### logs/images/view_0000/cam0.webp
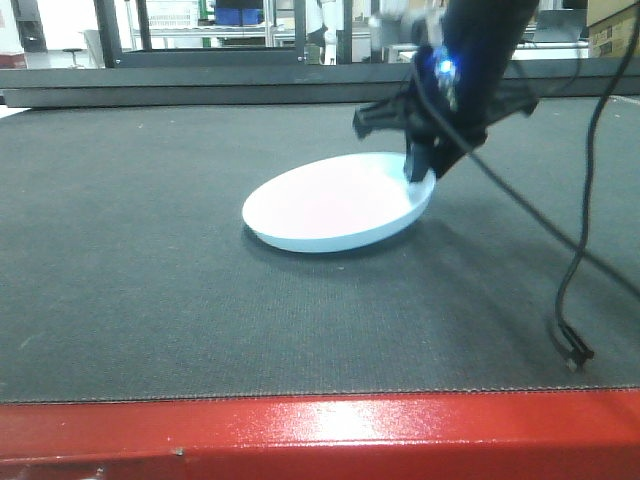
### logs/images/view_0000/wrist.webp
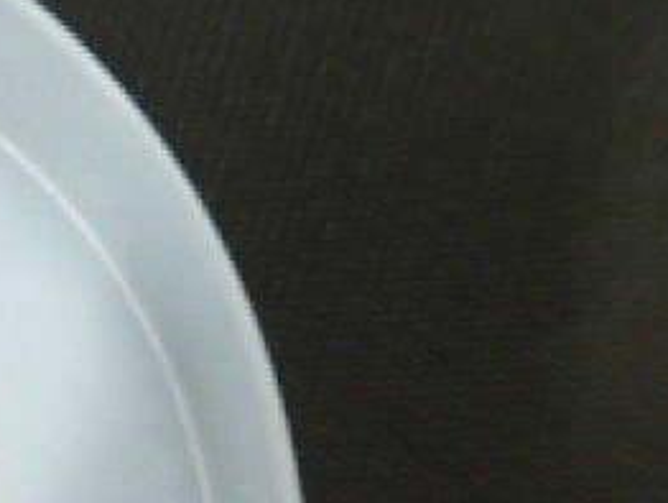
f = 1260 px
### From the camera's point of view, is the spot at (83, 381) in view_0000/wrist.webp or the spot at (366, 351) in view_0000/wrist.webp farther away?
the spot at (366, 351) in view_0000/wrist.webp

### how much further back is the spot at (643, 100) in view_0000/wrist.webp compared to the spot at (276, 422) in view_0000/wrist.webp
6.8 centimetres

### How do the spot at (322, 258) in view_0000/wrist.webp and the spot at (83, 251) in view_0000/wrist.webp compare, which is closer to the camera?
the spot at (83, 251) in view_0000/wrist.webp

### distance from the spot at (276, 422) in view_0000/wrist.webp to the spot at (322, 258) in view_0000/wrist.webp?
5.9 centimetres

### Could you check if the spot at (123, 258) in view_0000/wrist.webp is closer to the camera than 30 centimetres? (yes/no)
yes

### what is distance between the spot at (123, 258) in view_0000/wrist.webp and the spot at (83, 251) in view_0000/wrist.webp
0.7 centimetres

